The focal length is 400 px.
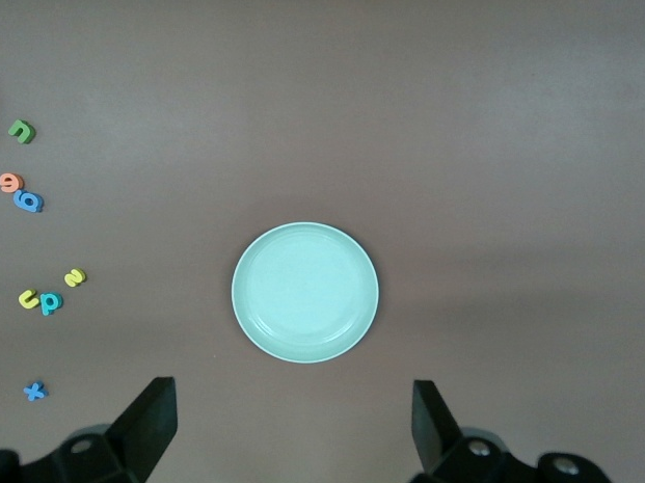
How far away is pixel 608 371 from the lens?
0.587 meters

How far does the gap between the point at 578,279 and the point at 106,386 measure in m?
0.705

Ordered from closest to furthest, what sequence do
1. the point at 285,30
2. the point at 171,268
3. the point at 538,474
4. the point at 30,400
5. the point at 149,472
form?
the point at 538,474 → the point at 149,472 → the point at 285,30 → the point at 171,268 → the point at 30,400

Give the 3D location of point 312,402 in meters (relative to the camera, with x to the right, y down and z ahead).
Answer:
(-0.015, 0.241, 0.599)

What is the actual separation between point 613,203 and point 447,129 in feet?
0.833

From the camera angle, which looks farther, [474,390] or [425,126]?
[474,390]

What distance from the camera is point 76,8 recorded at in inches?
19.91

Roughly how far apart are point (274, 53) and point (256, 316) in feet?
1.153

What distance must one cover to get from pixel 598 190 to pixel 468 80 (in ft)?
0.770

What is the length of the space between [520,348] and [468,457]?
1.814 ft

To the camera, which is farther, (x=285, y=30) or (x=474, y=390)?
(x=474, y=390)

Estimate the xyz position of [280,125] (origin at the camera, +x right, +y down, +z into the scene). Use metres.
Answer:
(-0.054, -0.153, 0.529)

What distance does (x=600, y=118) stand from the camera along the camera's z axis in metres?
0.525

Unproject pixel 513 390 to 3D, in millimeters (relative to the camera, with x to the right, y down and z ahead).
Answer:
(285, 222, 593)

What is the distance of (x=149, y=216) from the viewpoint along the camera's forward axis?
0.551m

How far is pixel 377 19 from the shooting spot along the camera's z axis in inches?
19.91

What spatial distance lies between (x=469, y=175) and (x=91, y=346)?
59.0cm

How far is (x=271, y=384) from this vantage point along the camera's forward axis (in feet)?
1.950

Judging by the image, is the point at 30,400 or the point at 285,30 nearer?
the point at 285,30

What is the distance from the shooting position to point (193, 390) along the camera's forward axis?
1.957 feet

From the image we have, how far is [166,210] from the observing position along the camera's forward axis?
1.803 ft

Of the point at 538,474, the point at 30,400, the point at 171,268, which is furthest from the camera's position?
the point at 30,400

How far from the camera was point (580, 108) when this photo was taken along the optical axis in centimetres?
52.3
